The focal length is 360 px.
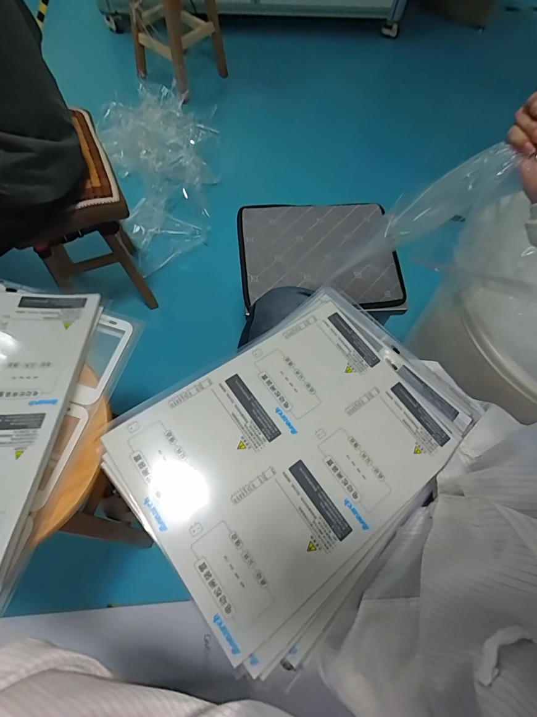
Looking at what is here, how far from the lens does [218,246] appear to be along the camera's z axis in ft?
4.556

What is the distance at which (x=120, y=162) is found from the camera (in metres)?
1.491

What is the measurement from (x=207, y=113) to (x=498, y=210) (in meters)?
1.617

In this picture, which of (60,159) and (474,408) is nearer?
(474,408)

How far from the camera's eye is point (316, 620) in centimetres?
38.0

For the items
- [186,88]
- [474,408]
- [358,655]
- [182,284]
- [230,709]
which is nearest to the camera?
[230,709]

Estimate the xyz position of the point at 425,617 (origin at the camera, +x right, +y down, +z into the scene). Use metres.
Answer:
(0.129, 0.213, 0.296)

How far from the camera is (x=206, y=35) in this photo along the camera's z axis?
5.113 feet

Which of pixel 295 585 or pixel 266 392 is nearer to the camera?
pixel 295 585

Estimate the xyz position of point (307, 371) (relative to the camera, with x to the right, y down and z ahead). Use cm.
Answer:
(5.3, 1.8, 49.6)

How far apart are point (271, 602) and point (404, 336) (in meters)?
0.768

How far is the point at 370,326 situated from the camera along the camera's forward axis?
0.547 meters

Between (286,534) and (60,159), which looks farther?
(60,159)

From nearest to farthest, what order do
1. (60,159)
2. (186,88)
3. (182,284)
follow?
(60,159)
(182,284)
(186,88)

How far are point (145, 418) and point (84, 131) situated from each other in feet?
2.644

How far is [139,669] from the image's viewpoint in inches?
33.22

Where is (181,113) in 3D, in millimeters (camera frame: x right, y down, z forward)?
(-383, -1080, 1584)

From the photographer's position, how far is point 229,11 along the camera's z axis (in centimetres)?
176.6

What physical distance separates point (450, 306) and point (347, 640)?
0.532 meters

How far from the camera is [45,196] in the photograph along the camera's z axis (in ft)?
2.180

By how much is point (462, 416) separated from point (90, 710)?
498 millimetres

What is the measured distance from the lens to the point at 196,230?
1.359m

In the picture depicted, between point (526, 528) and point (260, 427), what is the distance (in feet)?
0.943
